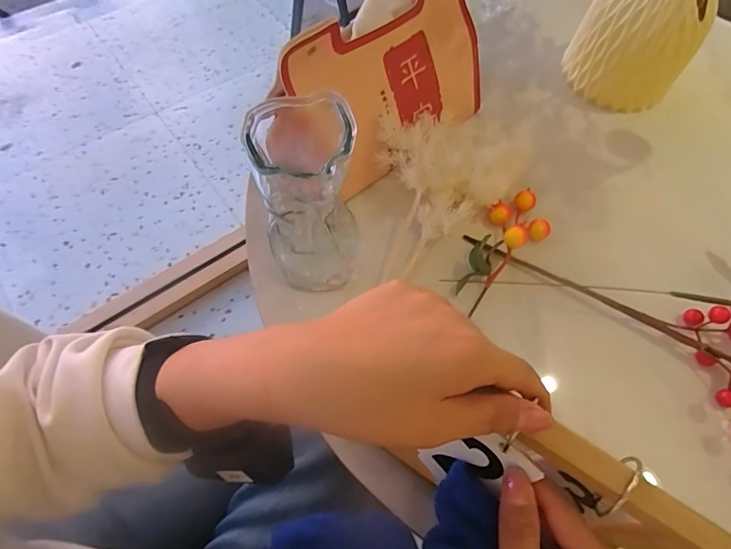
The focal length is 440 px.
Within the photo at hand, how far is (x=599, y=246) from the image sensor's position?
0.408 meters

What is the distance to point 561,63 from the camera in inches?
19.94

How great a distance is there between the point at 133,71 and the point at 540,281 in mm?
1645

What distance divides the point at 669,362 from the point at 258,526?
0.369 metres

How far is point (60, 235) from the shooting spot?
1.227 metres

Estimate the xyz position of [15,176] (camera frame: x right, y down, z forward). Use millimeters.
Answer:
(-1036, -291, 1311)

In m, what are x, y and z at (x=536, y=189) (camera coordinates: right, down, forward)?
(0.161, -0.080, 0.418)

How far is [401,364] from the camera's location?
18.7cm

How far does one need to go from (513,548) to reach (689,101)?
0.516m

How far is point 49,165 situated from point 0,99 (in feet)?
1.220

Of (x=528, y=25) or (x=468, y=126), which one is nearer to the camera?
(x=468, y=126)

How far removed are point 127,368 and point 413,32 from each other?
0.338 meters

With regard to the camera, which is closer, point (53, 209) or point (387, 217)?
point (387, 217)

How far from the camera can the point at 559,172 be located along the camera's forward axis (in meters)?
0.431

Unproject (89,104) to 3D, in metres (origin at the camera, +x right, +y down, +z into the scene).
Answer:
(-0.916, -0.564, 1.468)

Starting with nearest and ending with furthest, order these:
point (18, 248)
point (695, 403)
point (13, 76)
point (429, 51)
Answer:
point (695, 403)
point (429, 51)
point (18, 248)
point (13, 76)

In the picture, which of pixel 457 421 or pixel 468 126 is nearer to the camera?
pixel 457 421

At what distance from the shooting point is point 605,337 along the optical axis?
1.192ft

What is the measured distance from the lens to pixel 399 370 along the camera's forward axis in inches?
7.32

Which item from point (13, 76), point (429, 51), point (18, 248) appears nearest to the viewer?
point (429, 51)

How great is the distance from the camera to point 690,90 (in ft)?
1.632

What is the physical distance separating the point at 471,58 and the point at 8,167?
4.867 ft

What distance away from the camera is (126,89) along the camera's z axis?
1492 millimetres
